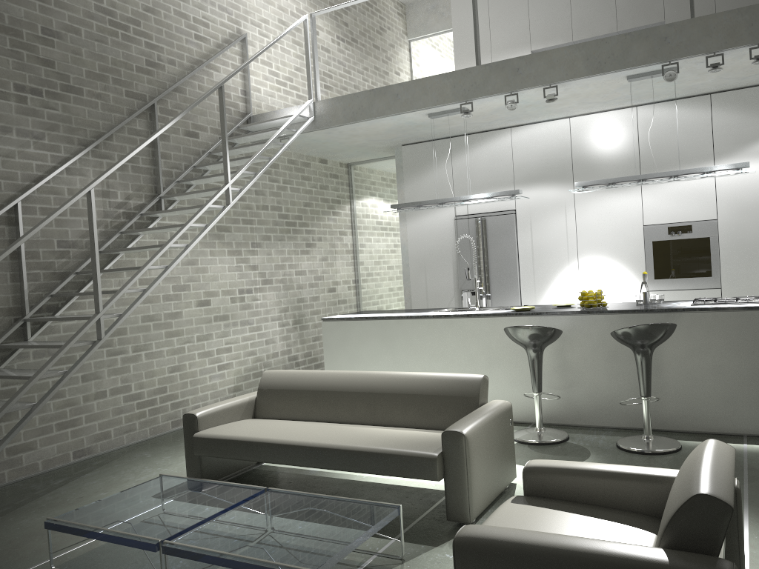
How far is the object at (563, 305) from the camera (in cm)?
613.6
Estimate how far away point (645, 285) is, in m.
5.73
